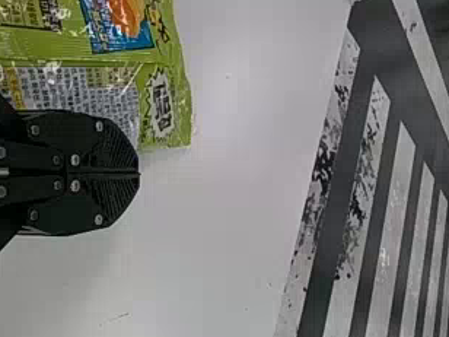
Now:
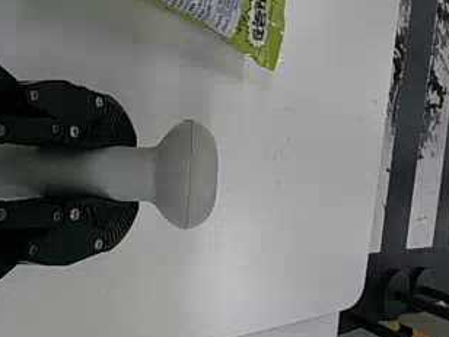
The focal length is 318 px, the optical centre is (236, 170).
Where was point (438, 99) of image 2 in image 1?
[357, 222]
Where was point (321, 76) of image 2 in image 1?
[195, 259]
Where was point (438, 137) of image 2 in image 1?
[354, 259]
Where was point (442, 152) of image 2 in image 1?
[357, 274]
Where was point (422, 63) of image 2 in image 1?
[346, 187]
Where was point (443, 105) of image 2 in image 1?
[362, 228]
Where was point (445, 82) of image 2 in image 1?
[364, 207]
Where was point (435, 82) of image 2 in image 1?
[356, 206]
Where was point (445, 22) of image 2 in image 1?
[367, 154]
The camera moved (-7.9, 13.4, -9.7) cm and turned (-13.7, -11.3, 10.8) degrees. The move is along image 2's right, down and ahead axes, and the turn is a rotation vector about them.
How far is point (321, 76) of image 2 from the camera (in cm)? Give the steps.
Same point in image 1: (195, 259)
Lens distortion: small
Without the rotation = (195, 259) rotated by (13.7, 11.3, -10.8) degrees = (268, 181)
Shift in y = 181 - 76 = 105 px
Pixels from centre = 181 - 170 = 11 px
Depth = (focal length * move down - pixels from centre * move ahead) / shift = (318 * 13.4 - 11 * (-9.7)) / 105 = (4261.2 - (-106.7)) / 105 = 4367.9 / 105 = 41.6 cm
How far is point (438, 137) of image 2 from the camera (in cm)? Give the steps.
Same point in image 1: (354, 259)
Lens distortion: small
Without the rotation = (354, 259) rotated by (13.7, 11.3, -10.8) degrees = (436, 155)
Shift in y = 155 - 137 = 18 px
Pixels from centre = 155 - 170 = -15 px
Depth = (focal length * move down - pixels from centre * move ahead) / shift = (318 * 13.4 - (-15) * (-9.7)) / 18 = (4261.2 - 145.5) / 18 = 4115.7 / 18 = 228.6 cm
